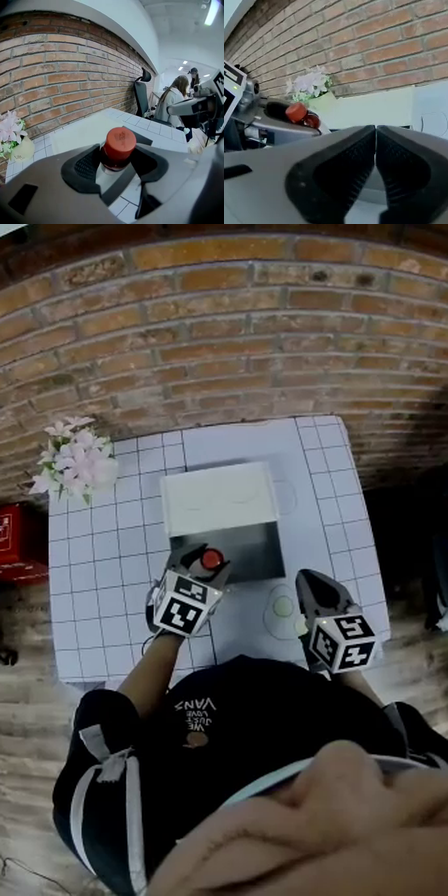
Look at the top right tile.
Report the point-to-point distance between the bottle at pixel (295, 113) and the point at (274, 65). No need to be exact. Just about 82 centimetres.
Farther one, the bottle at pixel (295, 113) or the point at (326, 36)? The point at (326, 36) lies farther out.
The point at (274, 65) or the point at (382, 79), which one's closer? The point at (382, 79) is closer.
I'd like the distance from the camera to the point at (441, 73). No need to be exact. Maybe 40 centimetres.
Of the point at (355, 104) and the point at (259, 135), which sits deeper in the scene? The point at (355, 104) is more distant.
Check whether the distance from the camera to the point at (404, 47) exceeds 20 centimetres. (yes/no) yes
What's the spatial distance between the point at (355, 104) and the point at (404, 47)? No need to be exact. Straight line: 27 centimetres.
